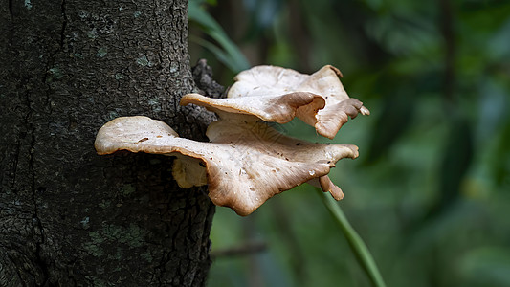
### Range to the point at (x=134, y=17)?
The camera is 508mm from the point at (x=134, y=17).

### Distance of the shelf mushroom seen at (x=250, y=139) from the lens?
I'd say 515mm.

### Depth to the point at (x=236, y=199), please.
I'd say 450mm.

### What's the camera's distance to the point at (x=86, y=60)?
About 498mm from the camera.

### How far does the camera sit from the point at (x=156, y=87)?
Depth: 518mm.

